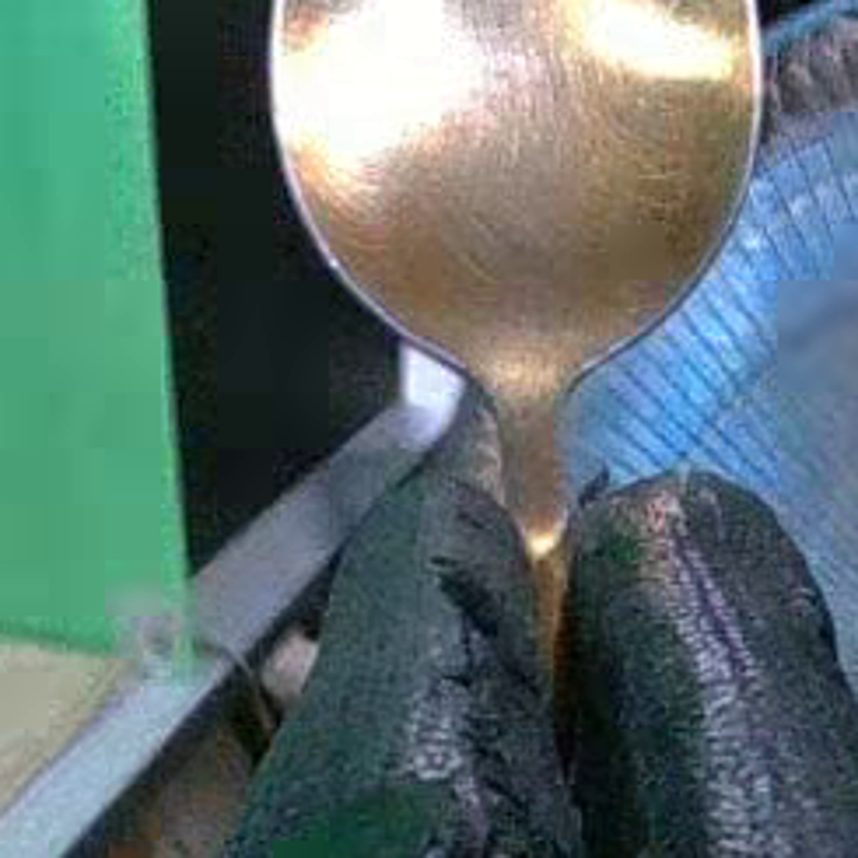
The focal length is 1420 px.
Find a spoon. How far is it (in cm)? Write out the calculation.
Location: (523, 29)
Edges: (276, 10), (730, 221)
Size in pixels = sqrt((730 - 276)^2 + (221 - 10)^2) = 501 px
Real size: about 4.2 cm
Distance from the camera = focal length * real size / size in pixels = 1420 * 4.2 / 501 = 11.9 cm
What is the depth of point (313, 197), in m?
0.118
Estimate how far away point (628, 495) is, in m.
0.093
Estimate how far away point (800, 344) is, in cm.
33.2
